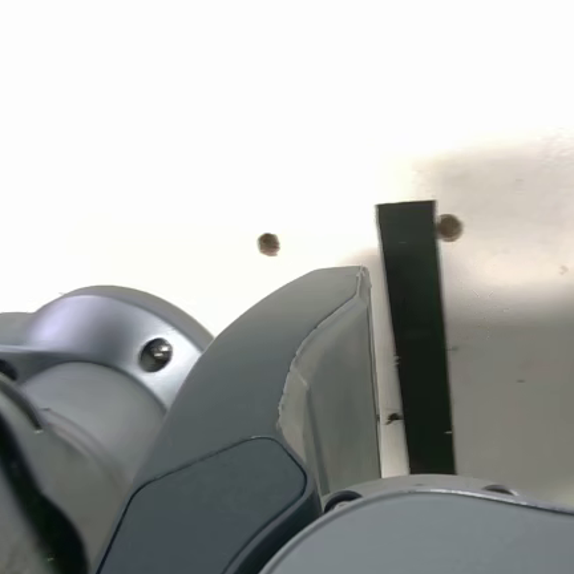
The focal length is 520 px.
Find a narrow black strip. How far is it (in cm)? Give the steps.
Pixel: (407, 225)
Edges: (395, 341), (444, 336)
Size in the image = sqrt((444 - 395)**2 + (341 - 336)**2) = 49 px
Actual size ~ 1.8 cm
Depth = focal length * actual size / size in the image = 520 * 1.8 / 49 = 19.1 cm
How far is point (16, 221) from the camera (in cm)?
20.5
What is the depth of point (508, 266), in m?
0.176
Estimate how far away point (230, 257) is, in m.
0.194
